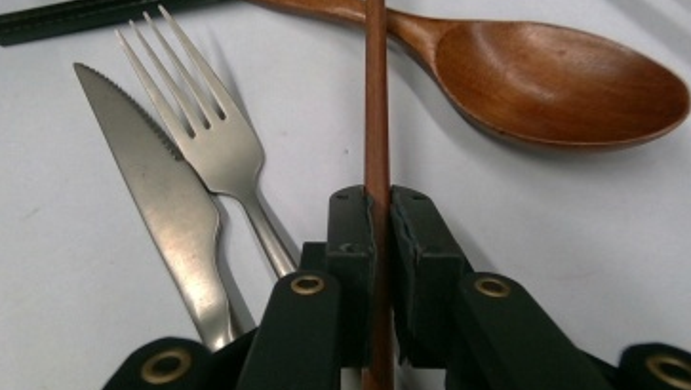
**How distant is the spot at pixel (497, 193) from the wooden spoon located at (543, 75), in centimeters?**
Close to 3.6 cm.

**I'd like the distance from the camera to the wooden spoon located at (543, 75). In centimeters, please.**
About 11.7 cm from the camera.

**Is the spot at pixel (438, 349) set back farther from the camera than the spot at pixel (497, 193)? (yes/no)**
no

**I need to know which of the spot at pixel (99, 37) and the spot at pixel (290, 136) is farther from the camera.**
It's the spot at pixel (99, 37).

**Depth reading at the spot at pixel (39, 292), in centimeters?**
Somewhere near 12.4 cm.

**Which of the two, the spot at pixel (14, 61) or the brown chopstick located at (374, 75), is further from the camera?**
It would be the spot at pixel (14, 61).

